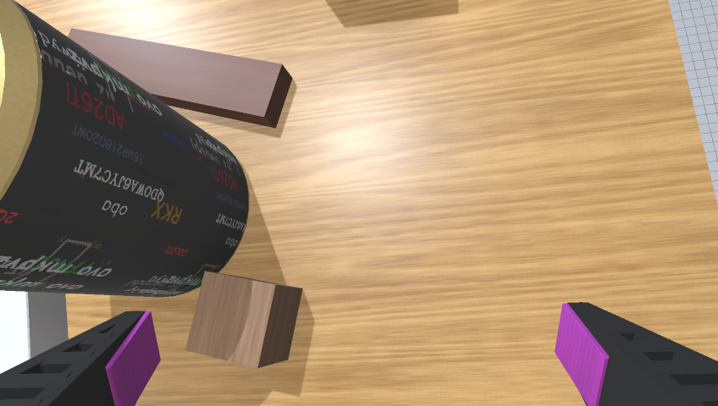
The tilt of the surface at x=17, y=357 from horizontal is 0°.
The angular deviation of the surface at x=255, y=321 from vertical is 90°.
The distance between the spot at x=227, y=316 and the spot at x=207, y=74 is 4.2 inches.
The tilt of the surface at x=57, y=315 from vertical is 0°.
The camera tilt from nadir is 18°.
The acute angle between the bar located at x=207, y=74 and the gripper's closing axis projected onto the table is 18°.
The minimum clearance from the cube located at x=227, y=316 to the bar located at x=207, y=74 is 2.6 inches.
